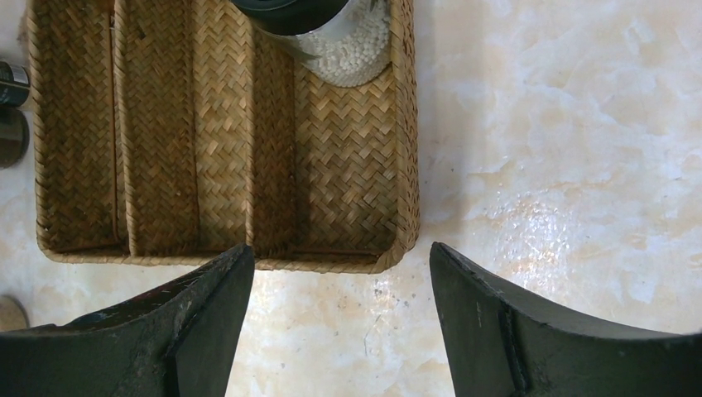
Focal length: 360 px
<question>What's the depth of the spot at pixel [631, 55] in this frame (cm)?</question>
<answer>The spot at pixel [631, 55] lies at roughly 19.7 centimeters from the camera.</answer>
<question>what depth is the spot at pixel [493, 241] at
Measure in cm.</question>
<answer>Along the camera's viewing axis, the spot at pixel [493, 241] is 22.0 centimeters out.</answer>
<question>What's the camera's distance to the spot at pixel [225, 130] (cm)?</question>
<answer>Seen from the camera, the spot at pixel [225, 130] lies at a depth of 26.8 centimeters.</answer>
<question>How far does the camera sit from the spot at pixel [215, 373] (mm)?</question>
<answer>Relative to the camera, the spot at pixel [215, 373] sits at a depth of 105 millimeters.</answer>
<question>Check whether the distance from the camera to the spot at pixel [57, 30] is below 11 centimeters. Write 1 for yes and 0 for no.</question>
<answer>0</answer>
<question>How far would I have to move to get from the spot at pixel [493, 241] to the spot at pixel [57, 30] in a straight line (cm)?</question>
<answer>Between the spot at pixel [493, 241] and the spot at pixel [57, 30], the distance is 33.7 centimeters.</answer>
